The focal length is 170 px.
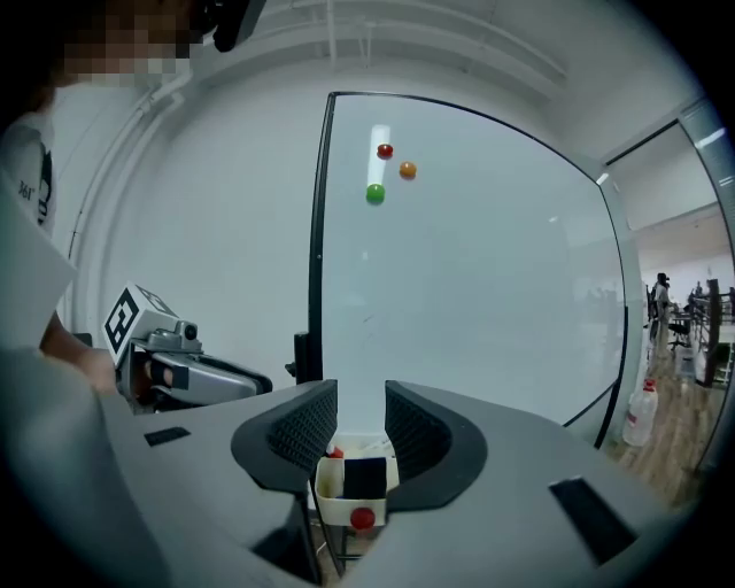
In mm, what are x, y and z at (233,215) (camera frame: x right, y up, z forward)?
(-248, 146, 259)

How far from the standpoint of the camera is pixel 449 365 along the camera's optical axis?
25.0cm

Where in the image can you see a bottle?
(639, 414)

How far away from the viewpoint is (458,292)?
0.26m

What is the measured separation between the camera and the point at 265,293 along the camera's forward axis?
25.4cm

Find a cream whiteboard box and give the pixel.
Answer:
(340, 496)

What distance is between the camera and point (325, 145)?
0.879 ft

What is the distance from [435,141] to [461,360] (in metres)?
0.42

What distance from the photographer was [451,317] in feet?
0.84

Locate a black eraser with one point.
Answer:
[368,472]

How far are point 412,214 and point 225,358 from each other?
0.40m

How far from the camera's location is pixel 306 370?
0.23m

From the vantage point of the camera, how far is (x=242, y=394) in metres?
0.11

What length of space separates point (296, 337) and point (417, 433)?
206 mm

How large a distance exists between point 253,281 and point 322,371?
181 mm

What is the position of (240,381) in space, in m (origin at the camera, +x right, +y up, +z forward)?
(-0.099, -0.069, 0.110)

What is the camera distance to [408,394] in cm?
8.7
